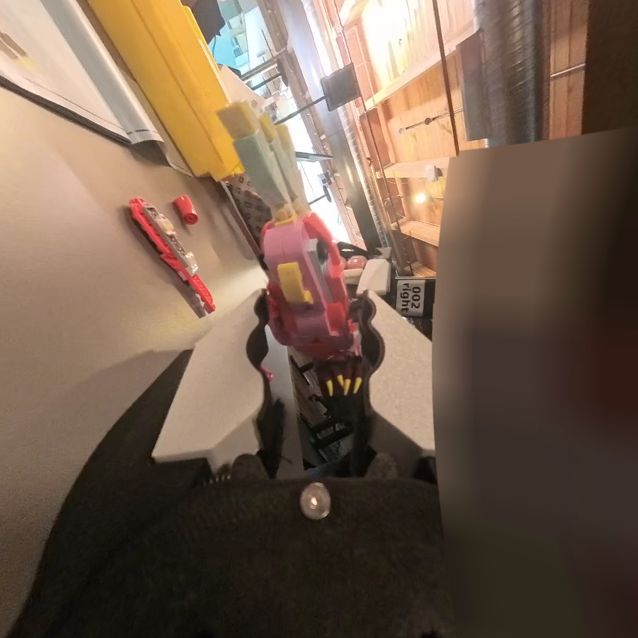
<question>How far off is the small red cylinder at <186, 209> from whoever took this picture in inches? A rough figure will do.</question>
<answer>11</answer>
<question>which of pixel <334, 86> and the yellow bin at <165, 86> does the camera see from farther away</question>
<answer>pixel <334, 86></answer>
<question>How far back from the lens is pixel <83, 233> in inches? A rough figure will do.</question>
<answer>5</answer>
